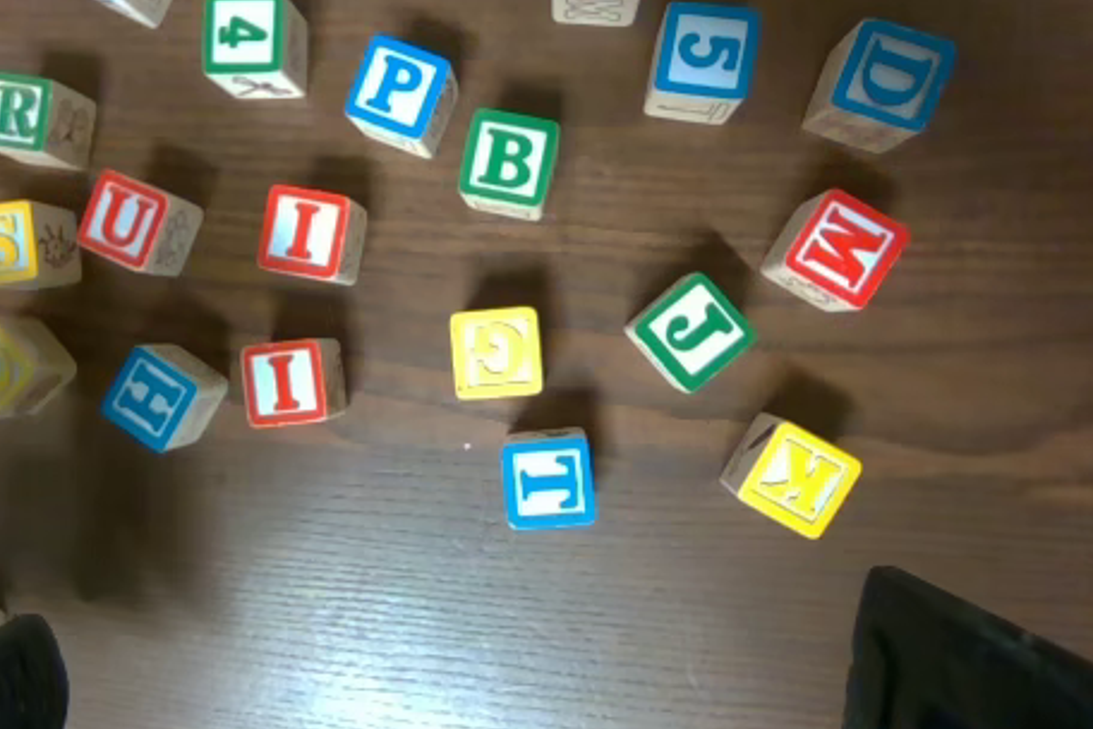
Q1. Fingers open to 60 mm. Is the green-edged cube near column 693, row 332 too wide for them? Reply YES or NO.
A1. NO.

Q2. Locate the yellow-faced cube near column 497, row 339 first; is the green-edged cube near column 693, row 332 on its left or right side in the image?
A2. Right.

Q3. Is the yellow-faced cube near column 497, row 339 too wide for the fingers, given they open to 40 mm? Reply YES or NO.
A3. NO.

